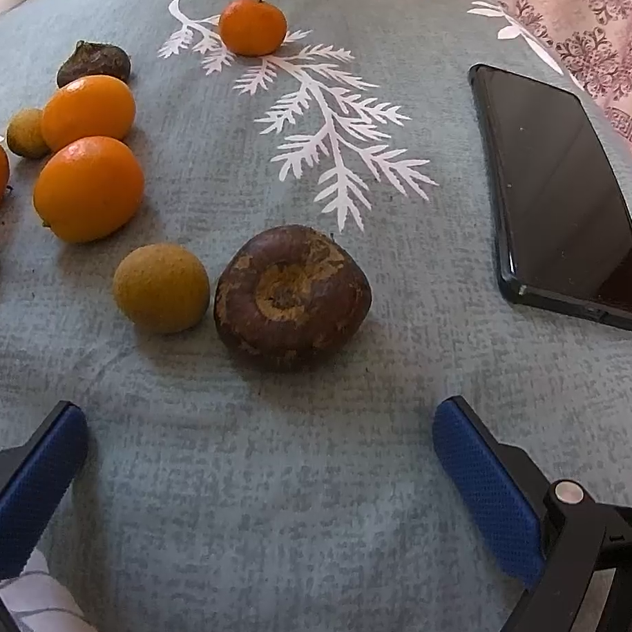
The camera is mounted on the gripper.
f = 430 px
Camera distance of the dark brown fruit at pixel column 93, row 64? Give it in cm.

About 20.0 centimetres.

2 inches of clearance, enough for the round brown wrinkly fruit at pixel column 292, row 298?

Yes.

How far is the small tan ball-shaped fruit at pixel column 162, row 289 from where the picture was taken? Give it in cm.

About 11.6 centimetres.

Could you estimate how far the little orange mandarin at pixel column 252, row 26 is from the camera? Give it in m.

About 0.209 metres.

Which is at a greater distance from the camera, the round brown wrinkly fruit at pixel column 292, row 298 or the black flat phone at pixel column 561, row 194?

The black flat phone.

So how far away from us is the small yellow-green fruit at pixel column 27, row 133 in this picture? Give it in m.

About 0.172 metres.

